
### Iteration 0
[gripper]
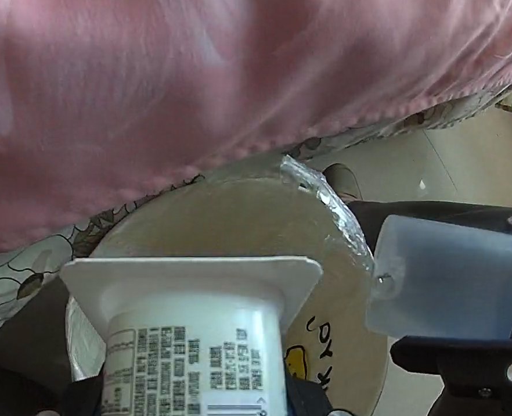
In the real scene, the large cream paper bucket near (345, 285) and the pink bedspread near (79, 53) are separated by two hundred ninety-five millimetres, point to point.
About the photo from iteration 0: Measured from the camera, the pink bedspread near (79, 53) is sixty-five millimetres away.
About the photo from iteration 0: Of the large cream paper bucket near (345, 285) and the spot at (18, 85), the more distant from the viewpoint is the large cream paper bucket near (345, 285).

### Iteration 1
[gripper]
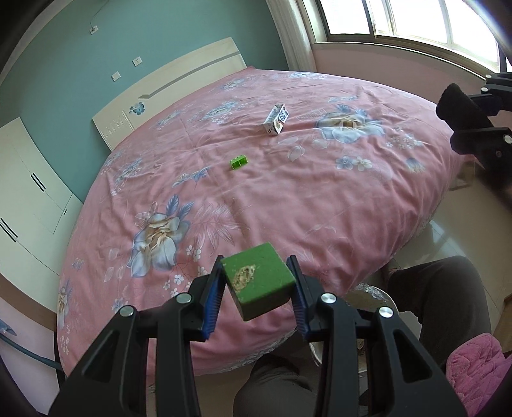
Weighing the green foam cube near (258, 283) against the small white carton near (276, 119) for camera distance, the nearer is the green foam cube.
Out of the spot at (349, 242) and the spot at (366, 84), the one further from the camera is the spot at (366, 84).
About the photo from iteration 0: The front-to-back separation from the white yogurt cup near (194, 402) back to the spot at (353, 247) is one hundred ninety-eight millimetres.
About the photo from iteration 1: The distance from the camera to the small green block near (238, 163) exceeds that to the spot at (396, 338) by four hundred sixty millimetres.
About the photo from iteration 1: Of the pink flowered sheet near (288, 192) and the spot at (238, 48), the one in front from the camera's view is the pink flowered sheet near (288, 192).
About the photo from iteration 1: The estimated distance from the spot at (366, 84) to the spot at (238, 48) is one thousand seven hundred fifty-four millimetres.
